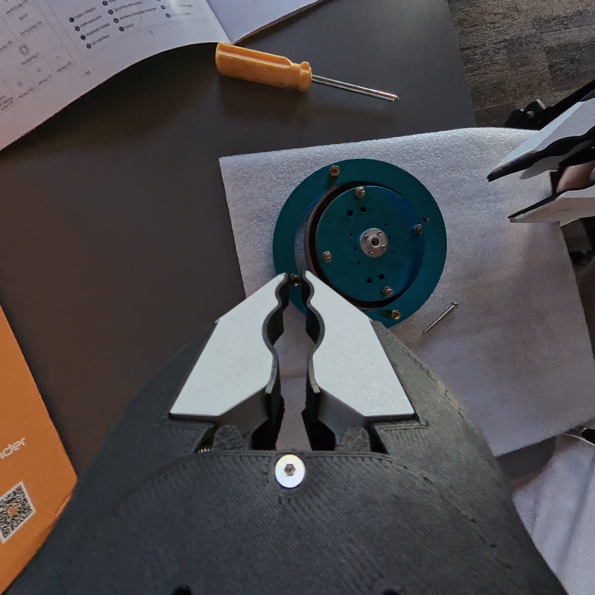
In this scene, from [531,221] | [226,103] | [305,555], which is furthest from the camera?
[226,103]

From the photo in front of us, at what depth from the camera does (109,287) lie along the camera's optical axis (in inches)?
7.00

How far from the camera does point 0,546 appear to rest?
12.0cm

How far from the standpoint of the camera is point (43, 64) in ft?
0.53

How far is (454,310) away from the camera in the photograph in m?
0.21

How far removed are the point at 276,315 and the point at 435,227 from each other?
142mm

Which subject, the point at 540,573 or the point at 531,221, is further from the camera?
the point at 531,221

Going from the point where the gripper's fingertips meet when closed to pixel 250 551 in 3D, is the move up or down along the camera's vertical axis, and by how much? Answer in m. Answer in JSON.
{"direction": "down", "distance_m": 0.056}

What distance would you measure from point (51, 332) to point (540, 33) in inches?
73.28

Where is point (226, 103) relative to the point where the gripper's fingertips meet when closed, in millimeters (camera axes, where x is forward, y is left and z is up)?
(36, 54, 133)

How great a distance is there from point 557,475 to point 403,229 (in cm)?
27.8

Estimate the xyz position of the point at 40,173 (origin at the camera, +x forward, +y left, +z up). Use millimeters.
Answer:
(171, 177, 85)

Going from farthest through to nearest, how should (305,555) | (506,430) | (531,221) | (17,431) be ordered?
(506,430), (531,221), (17,431), (305,555)

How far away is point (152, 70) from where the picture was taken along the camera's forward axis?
18.1cm

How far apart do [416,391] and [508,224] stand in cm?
23.1

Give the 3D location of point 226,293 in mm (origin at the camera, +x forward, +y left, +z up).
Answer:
(189, 54, 3)

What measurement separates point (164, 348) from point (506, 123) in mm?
1491

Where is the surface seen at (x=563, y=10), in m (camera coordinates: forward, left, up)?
(1.062, -1.133, 1.220)

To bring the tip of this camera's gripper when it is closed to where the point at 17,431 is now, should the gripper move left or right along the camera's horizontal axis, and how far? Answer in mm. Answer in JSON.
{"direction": "left", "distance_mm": 164}

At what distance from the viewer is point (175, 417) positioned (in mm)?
64

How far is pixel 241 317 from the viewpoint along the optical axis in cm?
9.9

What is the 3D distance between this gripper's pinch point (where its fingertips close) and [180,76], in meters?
0.17

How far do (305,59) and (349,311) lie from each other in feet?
0.72

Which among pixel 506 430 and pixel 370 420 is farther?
pixel 506 430

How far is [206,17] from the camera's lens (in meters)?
0.18

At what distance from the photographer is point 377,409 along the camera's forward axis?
2.57 inches

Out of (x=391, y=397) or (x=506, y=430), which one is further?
(x=506, y=430)
